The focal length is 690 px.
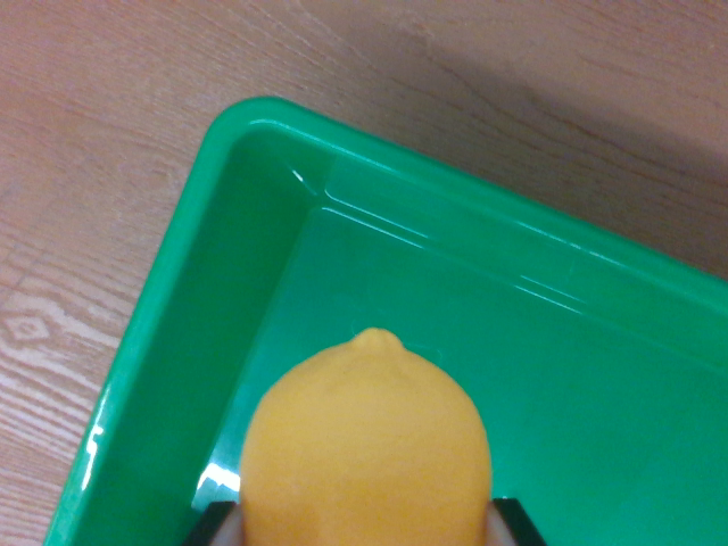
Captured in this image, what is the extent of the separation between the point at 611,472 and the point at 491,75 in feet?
0.76

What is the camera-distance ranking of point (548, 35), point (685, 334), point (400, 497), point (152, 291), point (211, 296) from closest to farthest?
point (400, 497) → point (152, 291) → point (211, 296) → point (685, 334) → point (548, 35)

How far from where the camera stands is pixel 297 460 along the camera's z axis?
12.7 centimetres

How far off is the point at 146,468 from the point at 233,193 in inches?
5.53

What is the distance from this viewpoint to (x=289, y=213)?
14.47 inches

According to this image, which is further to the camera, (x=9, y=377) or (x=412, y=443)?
(x=9, y=377)

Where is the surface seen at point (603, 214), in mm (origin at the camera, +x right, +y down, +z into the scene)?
(130, -37, 389)

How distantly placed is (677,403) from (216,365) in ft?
0.83

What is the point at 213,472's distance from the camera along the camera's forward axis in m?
0.41

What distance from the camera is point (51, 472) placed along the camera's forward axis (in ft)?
1.41

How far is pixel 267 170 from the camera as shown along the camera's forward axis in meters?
0.31

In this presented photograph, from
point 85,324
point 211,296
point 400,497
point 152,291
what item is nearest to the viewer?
point 400,497

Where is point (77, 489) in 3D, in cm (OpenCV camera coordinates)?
(-11.9, 8.5, 28.6)

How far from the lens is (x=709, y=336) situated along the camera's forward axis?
1.058 feet

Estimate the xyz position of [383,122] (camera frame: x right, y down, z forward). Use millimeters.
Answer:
(8, -89, 391)

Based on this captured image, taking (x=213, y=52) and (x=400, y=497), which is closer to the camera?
(x=400, y=497)

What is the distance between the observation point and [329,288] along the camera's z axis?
396 millimetres

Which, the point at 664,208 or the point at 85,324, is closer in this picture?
the point at 664,208

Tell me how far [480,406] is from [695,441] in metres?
0.12

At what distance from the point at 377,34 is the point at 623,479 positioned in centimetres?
28.4

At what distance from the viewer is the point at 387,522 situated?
0.12 m

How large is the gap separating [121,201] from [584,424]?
11.60 inches

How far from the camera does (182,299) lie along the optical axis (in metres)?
0.29
